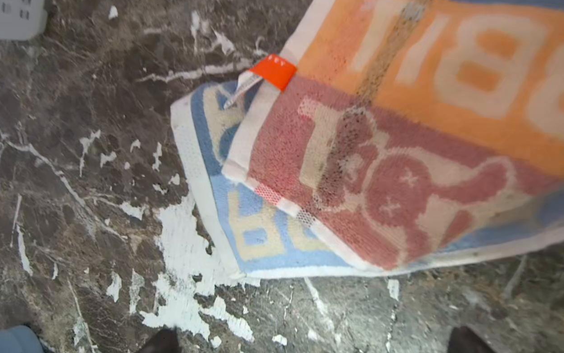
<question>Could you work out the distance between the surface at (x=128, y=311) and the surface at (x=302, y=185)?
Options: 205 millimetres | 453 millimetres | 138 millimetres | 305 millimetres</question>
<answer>205 millimetres</answer>
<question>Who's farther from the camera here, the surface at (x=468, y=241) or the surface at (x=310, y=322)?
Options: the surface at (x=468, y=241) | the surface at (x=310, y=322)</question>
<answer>the surface at (x=310, y=322)</answer>
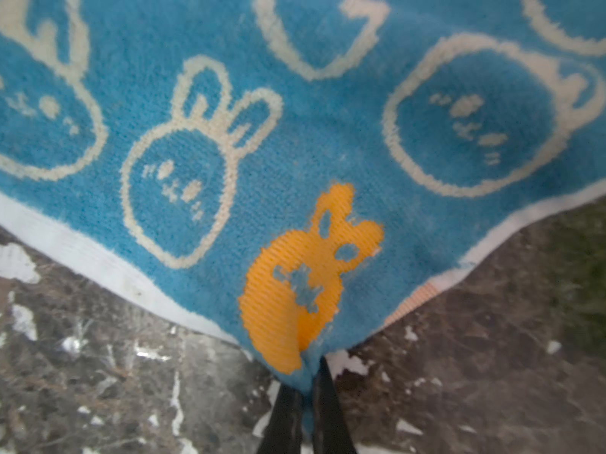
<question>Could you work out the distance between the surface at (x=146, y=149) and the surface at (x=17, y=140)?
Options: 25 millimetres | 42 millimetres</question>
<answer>42 millimetres</answer>
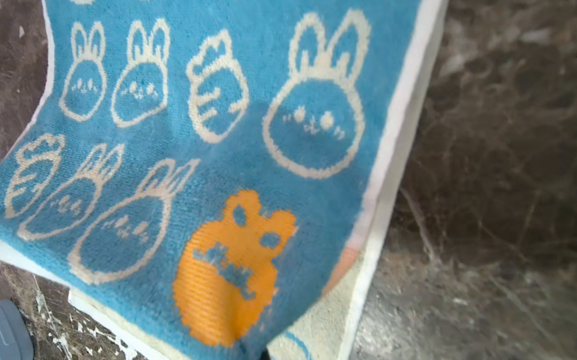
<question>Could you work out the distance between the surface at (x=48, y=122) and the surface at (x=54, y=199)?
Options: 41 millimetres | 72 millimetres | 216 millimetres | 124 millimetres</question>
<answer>72 millimetres</answer>
